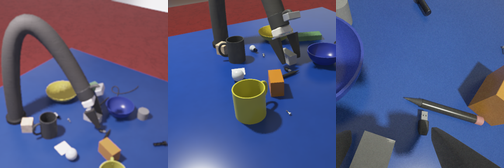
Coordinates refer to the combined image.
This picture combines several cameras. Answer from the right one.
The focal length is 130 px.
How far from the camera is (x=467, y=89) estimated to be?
21.7 centimetres

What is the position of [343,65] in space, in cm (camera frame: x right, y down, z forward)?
(-11.0, -2.7, 17.0)

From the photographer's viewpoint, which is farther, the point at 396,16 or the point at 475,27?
the point at 475,27

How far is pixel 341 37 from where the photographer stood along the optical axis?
0.532ft

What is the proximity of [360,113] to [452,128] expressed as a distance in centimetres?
12.6

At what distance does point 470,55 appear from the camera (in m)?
0.252

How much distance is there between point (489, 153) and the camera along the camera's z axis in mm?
182

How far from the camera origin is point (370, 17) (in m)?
0.229

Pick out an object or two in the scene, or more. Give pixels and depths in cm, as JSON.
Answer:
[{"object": "bolt", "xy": [424, 6], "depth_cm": 26.0}, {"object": "plug", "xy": [423, 124], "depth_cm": 16.0}, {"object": "marker", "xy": [448, 111], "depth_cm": 17.8}]

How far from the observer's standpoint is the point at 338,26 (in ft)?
0.504

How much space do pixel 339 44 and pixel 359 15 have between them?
0.295 ft

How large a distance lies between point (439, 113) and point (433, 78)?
55 millimetres

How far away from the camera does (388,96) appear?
17.6 centimetres

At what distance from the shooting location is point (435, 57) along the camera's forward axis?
228mm

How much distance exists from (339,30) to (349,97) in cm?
9.1

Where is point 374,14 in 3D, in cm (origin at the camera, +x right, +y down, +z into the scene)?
(-8.6, -13.2, 23.4)
